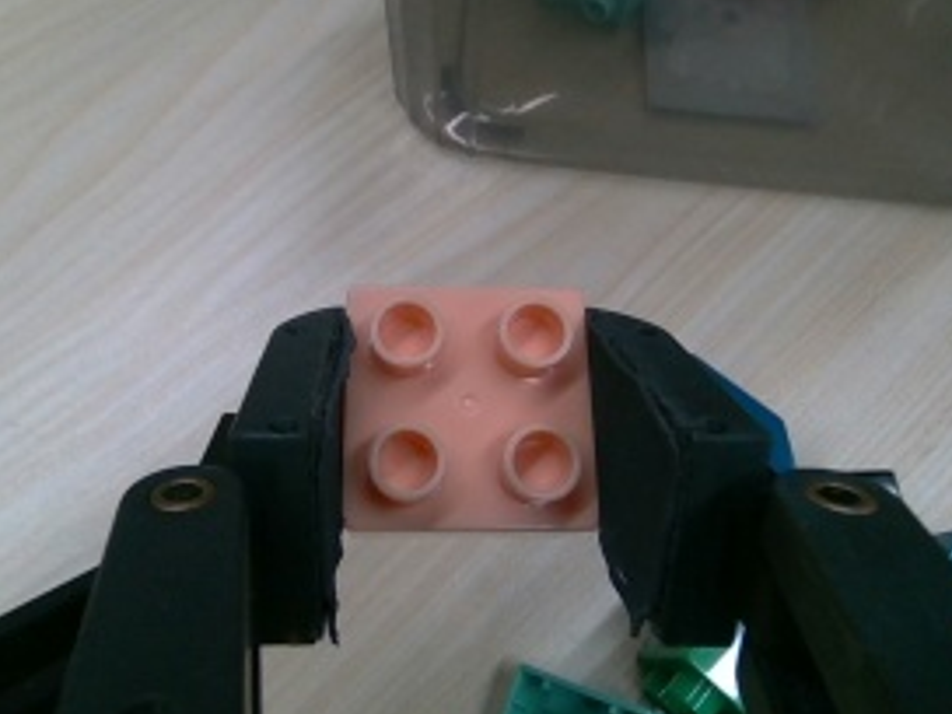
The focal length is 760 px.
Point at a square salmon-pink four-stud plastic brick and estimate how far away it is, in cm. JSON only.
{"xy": [467, 435], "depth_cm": 10.5}
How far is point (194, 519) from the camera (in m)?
0.07
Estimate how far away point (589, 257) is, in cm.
20.7
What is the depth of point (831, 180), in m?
0.21
